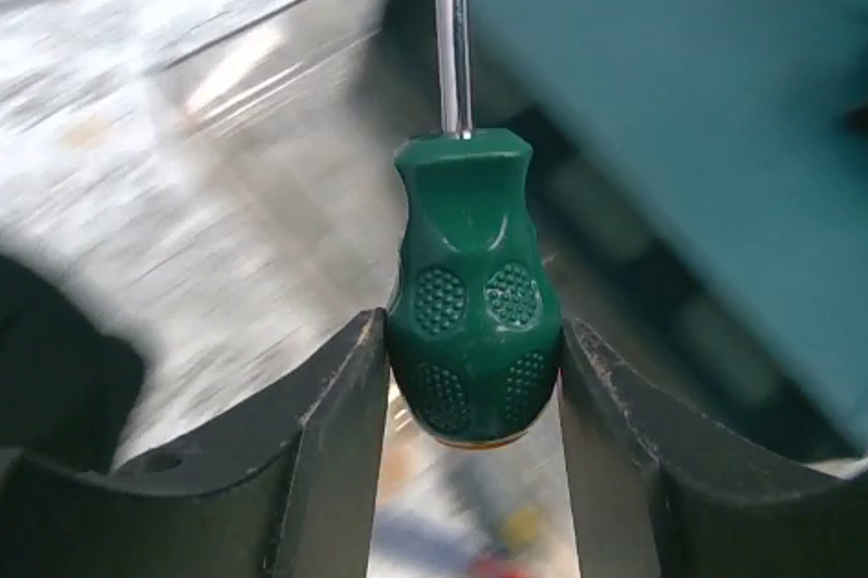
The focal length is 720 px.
* **the black cloth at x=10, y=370 left or right of hand:** left
* **fingers to the black cloth forward along the approach axis:** 3.4 inches
